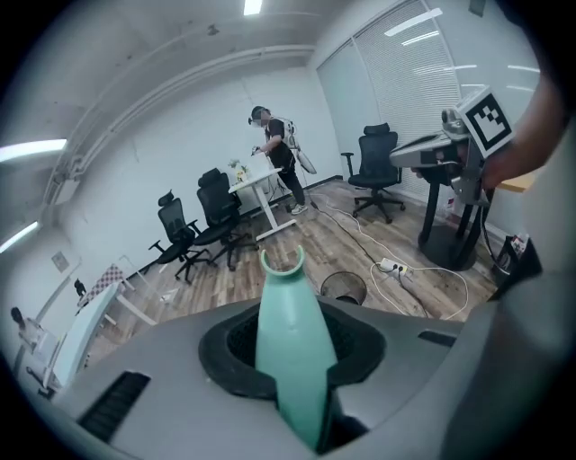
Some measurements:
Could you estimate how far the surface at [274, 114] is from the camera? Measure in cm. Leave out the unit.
205.0
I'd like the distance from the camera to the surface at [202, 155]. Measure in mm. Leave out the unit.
2042
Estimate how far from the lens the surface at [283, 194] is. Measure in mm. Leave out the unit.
2828
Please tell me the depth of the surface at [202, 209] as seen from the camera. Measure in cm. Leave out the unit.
243.5
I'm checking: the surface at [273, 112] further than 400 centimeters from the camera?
No
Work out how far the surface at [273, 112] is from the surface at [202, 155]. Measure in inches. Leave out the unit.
59.4
